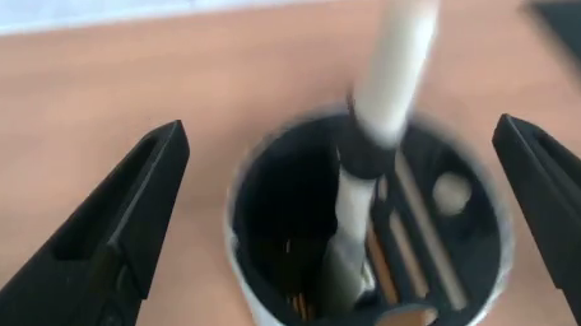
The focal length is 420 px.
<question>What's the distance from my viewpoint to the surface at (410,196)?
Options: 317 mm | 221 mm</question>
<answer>221 mm</answer>
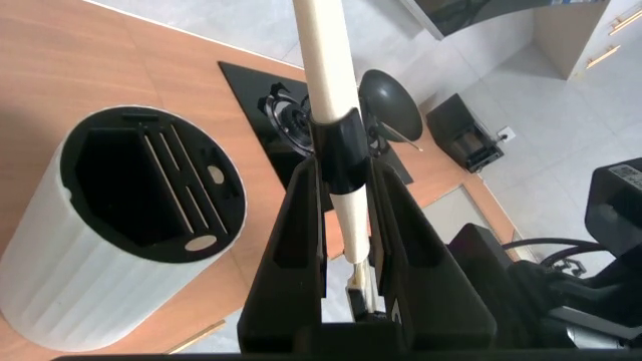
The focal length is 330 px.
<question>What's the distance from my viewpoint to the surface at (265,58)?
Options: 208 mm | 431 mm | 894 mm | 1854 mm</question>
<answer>894 mm</answer>
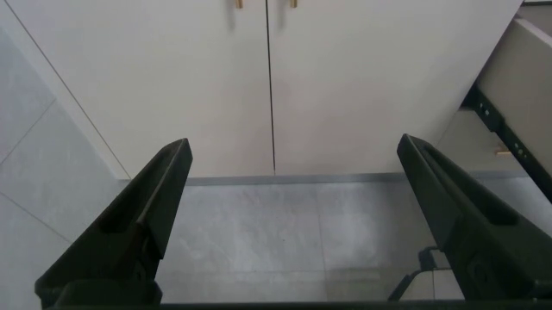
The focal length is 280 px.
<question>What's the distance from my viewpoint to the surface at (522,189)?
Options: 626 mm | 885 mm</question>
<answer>885 mm</answer>
